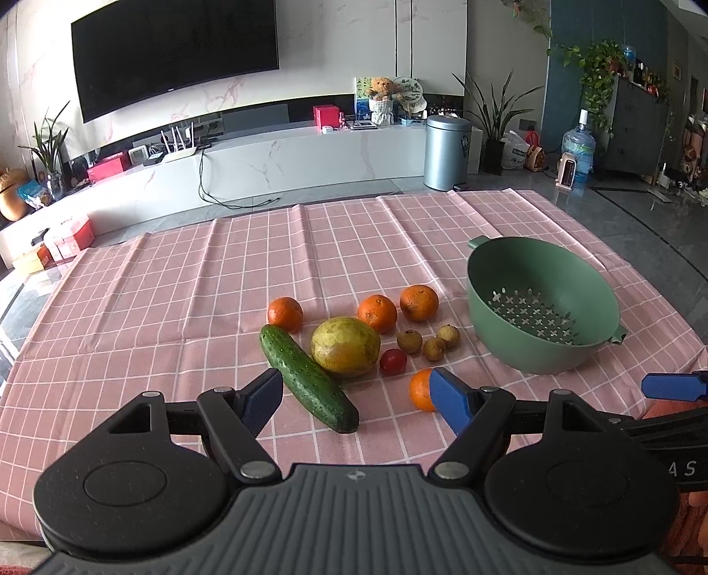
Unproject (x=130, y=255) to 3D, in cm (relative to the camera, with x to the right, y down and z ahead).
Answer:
(-43.7, -7.8, 53.0)

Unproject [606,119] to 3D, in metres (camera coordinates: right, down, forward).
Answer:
(2.005, -1.408, 1.765)

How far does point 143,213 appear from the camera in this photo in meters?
1.550

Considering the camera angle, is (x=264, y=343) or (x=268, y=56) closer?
(x=264, y=343)

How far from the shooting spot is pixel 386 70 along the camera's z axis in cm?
162.7

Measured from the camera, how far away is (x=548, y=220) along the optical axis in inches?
23.64

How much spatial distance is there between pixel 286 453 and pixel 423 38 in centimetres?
215.3

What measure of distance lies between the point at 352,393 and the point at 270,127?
1.850m

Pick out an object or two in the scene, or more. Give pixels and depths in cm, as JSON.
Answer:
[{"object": "cucumber", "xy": [308, 383], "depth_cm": 28.9}, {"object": "pink checked tablecloth", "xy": [177, 310], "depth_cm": 41.7}, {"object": "large yellow-green fruit", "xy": [345, 347], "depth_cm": 30.2}]

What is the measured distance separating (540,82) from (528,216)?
82.86 inches

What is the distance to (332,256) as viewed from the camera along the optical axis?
50.8cm

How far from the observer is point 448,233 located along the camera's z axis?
0.558m

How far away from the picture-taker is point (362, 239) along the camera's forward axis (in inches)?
21.29

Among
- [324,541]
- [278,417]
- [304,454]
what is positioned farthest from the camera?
[278,417]

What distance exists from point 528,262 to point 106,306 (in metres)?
0.635

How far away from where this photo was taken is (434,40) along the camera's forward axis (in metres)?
1.529

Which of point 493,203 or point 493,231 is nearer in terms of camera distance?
point 493,231

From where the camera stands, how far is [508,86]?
1.793 metres
